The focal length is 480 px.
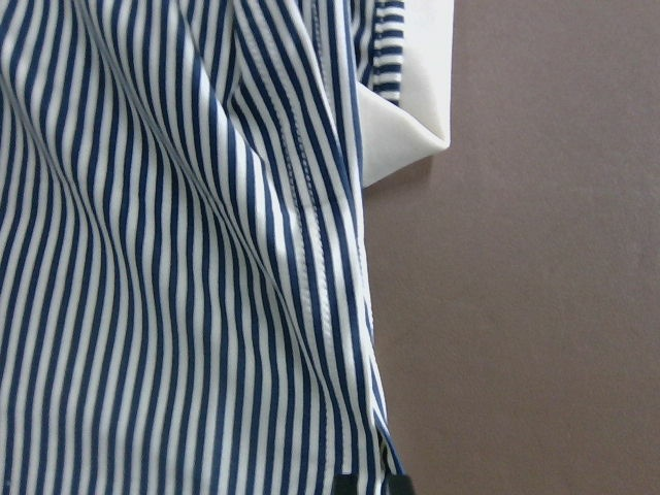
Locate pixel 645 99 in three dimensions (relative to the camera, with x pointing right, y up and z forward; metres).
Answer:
(0.123, 0.058, 0.187)

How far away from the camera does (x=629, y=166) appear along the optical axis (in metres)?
0.184

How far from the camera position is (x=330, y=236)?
6.79 inches

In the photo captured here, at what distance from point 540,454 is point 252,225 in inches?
5.32

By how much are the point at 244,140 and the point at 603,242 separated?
0.462 feet

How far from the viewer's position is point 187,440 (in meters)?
0.180

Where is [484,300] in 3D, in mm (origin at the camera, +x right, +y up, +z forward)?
(58, -21, 181)

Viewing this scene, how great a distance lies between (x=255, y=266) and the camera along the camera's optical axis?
18.3 cm

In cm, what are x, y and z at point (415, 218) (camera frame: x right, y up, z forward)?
(3.2, 1.1, 18.5)

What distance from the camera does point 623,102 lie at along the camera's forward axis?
0.613ft

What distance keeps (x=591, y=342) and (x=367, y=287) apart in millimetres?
87

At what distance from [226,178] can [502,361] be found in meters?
0.122

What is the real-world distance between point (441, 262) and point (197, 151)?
0.328ft

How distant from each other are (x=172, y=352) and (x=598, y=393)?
16.2 centimetres

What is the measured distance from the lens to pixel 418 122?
177 millimetres

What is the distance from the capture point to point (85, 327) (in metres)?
0.188

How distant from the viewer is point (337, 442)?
17.5 cm

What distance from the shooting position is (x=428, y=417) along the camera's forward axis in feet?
0.582
